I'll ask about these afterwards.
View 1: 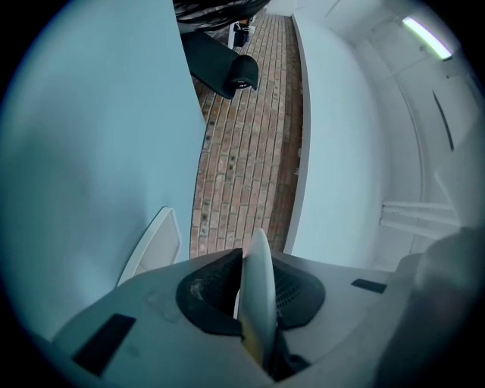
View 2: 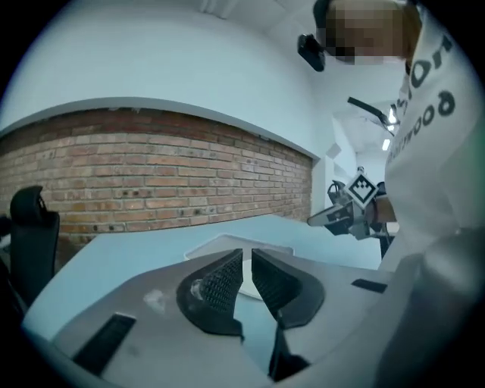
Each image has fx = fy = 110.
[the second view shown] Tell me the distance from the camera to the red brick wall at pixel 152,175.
Roughly 52.0 centimetres from the viewpoint.

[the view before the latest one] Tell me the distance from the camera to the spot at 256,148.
About 73.5 centimetres.

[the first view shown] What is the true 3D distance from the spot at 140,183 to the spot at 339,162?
Best guess: 109.0 centimetres.

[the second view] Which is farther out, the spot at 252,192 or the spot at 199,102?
The spot at 252,192, I'd say.

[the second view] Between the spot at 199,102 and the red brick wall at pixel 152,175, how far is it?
Just about 47.0 centimetres.

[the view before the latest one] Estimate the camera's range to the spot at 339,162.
I'd estimate 69.7 centimetres.

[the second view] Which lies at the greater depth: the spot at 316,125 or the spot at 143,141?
The farther one is the spot at 316,125.

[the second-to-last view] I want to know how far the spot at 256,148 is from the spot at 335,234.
I get 88.9 centimetres.

